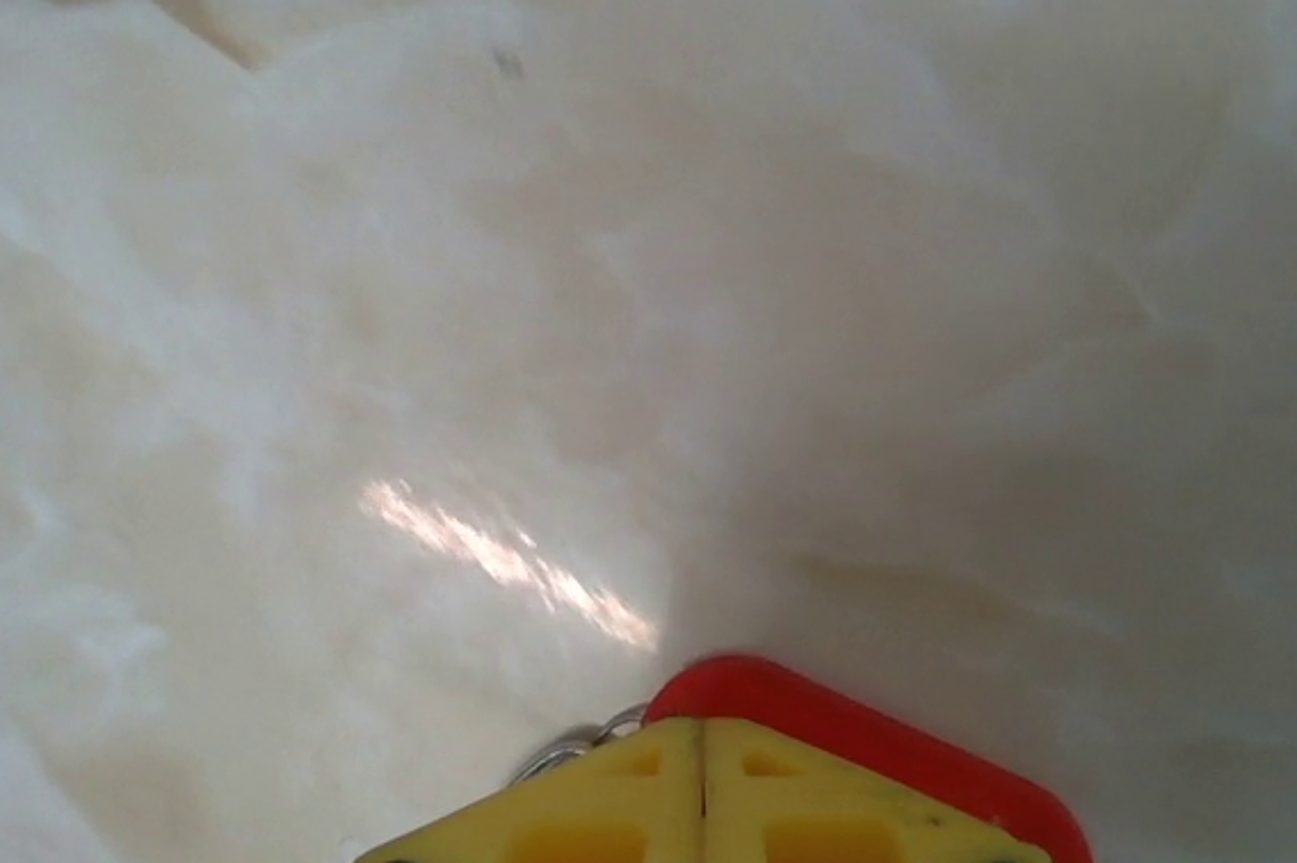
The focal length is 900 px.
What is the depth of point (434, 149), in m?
0.094
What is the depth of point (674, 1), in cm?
8.5
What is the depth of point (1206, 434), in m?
0.081
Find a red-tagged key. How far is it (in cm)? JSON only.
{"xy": [887, 747], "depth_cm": 9.1}
